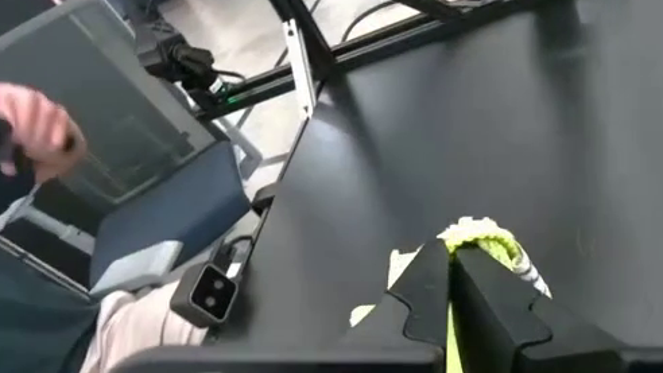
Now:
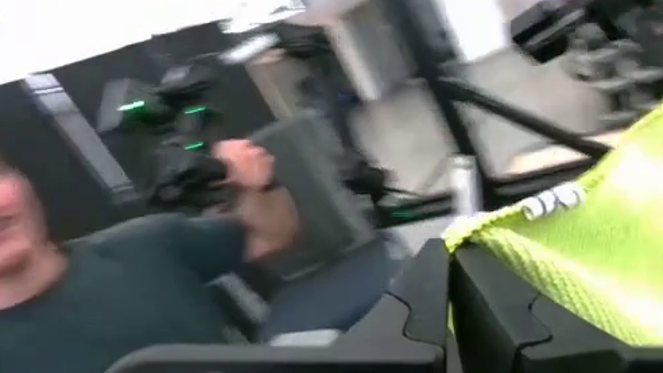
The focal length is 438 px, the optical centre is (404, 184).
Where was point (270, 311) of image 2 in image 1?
[94, 241]
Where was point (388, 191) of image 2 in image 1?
[215, 76]
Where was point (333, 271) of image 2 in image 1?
[169, 184]
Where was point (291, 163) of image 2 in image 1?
[86, 64]
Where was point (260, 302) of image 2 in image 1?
[85, 233]
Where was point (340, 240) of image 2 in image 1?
[171, 147]
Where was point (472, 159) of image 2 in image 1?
[302, 25]
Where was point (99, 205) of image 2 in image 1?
out of view
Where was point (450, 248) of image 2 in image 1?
on the gripper
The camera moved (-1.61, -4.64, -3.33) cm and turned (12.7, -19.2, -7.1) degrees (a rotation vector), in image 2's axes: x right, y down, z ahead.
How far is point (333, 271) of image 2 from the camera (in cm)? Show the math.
Match in image 1: (169, 184)
Lens distortion: small
Corrected for the turn = (169, 184) rotated by (-12.7, 19.2, 7.1) degrees = (328, 260)
Disparity in y = 260 - 271 = -11 px
Pixels from centre = 260 - 184 = 76 px
Depth = (focal length * move down - pixels from centre * move ahead) / disparity = (438 * (-4.64) - 76 * (-3.33)) / (-11) = (-2032.32 - (-253.08)) / (-11) = -1779.24 / (-11) = 161.7 cm
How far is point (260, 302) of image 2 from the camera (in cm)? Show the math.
Match in image 1: (85, 233)
Lens distortion: small
Corrected for the turn = (85, 233) rotated by (-12.7, 19.2, 7.1) degrees = (256, 292)
Disparity in y = 292 - 302 = -10 px
Pixels from centre = 292 - 184 = 108 px
Depth = (focal length * move down - pixels from centre * move ahead) / disparity = (438 * (-4.64) - 108 * (-3.33)) / (-10) = (-2032.32 - (-359.64)) / (-10) = -1672.68 / (-10) = 167.3 cm
